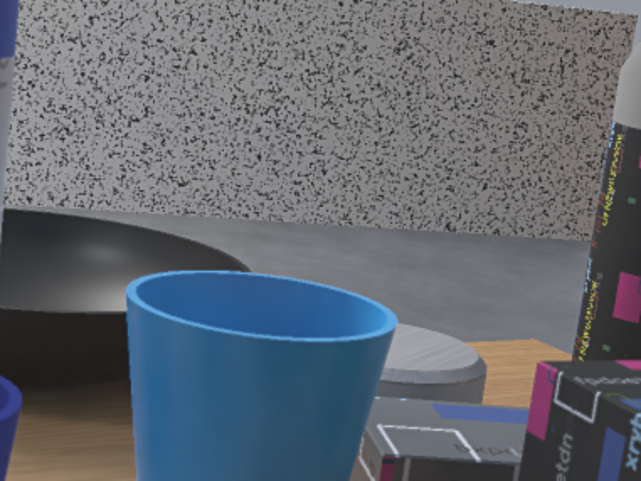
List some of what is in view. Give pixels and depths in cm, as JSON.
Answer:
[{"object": "cup", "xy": [248, 419], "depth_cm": 48.4}]

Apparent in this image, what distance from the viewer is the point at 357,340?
1.599 feet

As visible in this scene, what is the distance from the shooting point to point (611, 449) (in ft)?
1.551

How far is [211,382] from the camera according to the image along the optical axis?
48.2 cm

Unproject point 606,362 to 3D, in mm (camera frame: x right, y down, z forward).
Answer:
(88, 38, 516)

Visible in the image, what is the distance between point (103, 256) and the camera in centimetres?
79.7

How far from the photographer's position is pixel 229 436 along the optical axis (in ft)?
1.595

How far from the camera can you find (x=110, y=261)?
0.795 meters

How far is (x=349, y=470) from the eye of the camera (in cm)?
51.4

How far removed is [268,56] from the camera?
108.9cm
